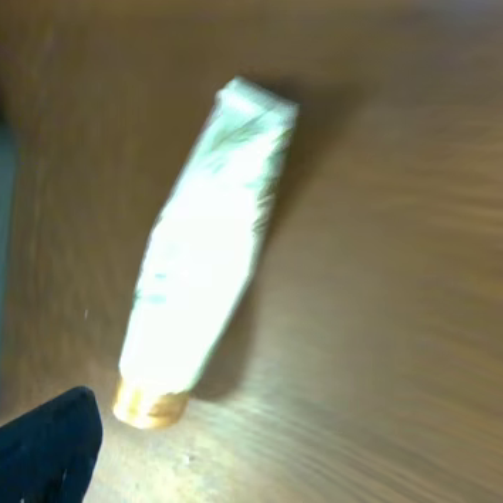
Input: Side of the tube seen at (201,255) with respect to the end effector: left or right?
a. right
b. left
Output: b. left
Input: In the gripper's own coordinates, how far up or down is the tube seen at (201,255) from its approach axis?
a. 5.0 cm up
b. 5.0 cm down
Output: b. 5.0 cm down
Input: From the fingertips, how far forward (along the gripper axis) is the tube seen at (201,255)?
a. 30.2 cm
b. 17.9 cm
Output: b. 17.9 cm
